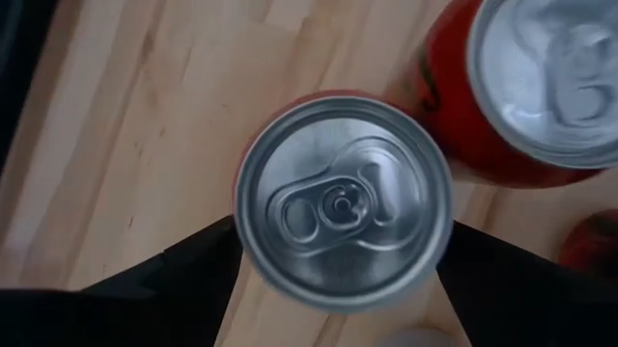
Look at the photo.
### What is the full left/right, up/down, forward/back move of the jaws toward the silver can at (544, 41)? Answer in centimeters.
right by 4.3 / up by 6.0 / back by 2.0

